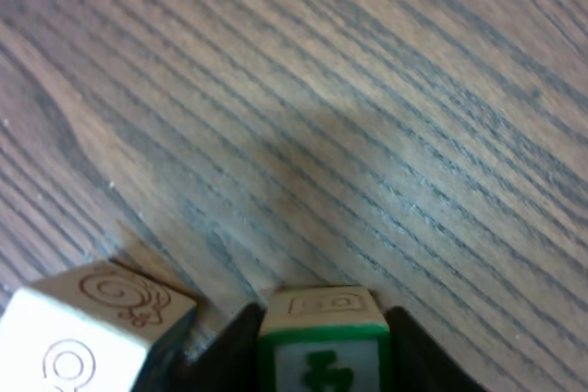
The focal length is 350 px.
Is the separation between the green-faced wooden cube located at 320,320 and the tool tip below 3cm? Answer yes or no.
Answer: yes
